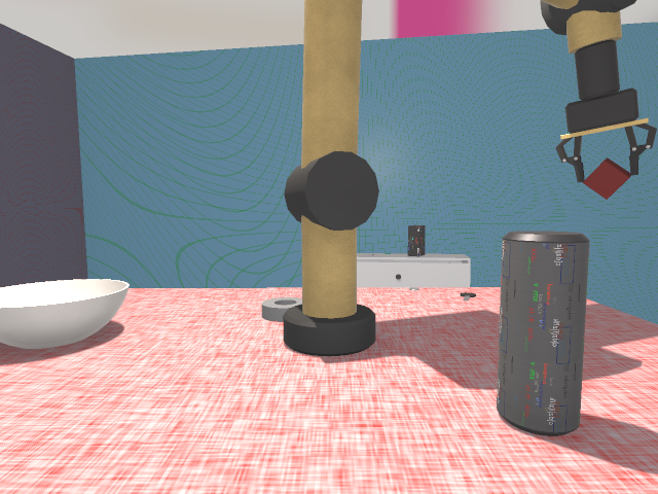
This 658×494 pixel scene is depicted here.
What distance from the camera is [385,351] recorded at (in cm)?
43.6

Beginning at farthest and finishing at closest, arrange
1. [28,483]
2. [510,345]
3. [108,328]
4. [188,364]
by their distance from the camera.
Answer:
[108,328], [188,364], [510,345], [28,483]

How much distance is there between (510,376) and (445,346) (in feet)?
0.560

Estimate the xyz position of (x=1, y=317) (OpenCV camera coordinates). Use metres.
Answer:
(-0.322, 0.069, 0.403)

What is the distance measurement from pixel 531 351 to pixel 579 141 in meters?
0.460

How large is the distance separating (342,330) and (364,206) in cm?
12.9

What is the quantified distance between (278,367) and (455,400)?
164 millimetres

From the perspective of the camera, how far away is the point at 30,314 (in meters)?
0.408

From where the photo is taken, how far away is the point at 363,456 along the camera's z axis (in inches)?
9.92

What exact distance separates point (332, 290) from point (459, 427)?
7.48 inches

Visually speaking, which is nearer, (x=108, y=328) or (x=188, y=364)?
(x=188, y=364)

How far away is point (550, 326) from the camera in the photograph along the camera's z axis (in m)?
0.262

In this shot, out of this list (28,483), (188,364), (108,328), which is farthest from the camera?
(108,328)

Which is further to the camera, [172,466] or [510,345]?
[510,345]

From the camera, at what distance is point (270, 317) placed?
55.5 cm

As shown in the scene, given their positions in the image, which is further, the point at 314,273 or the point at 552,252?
the point at 314,273

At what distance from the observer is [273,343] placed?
46.4 centimetres

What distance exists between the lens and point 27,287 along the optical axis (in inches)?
20.74

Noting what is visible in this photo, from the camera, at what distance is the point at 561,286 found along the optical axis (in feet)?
0.850

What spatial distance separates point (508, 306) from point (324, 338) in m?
0.193

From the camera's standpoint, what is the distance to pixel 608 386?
348 millimetres

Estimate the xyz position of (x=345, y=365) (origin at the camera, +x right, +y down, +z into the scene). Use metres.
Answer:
(0.016, 0.115, 0.397)

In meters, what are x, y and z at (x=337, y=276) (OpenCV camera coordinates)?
(0.009, 0.031, 0.434)
